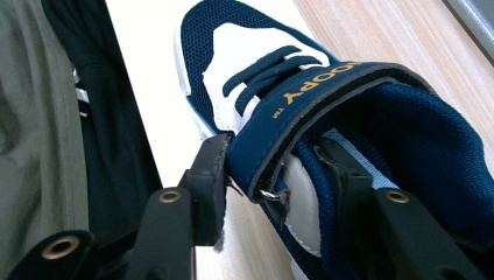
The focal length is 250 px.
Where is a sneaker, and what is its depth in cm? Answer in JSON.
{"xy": [261, 65], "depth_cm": 12.6}
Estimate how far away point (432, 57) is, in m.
0.18
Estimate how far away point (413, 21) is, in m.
0.19
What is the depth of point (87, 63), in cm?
25.2
